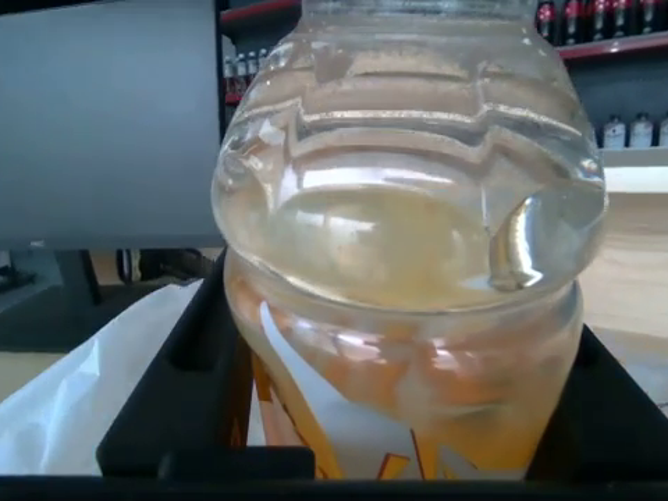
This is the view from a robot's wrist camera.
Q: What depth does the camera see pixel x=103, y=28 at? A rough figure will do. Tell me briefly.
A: Pixel x=103, y=28 appears at a camera distance of 19 inches.
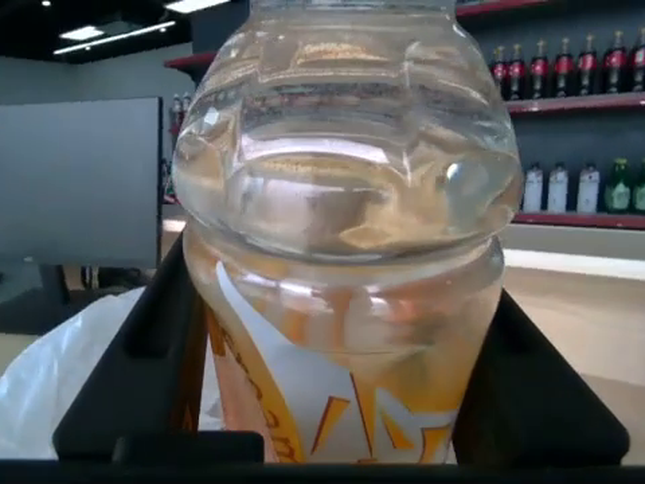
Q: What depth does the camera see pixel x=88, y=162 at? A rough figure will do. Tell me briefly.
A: Pixel x=88, y=162 appears at a camera distance of 27 inches.
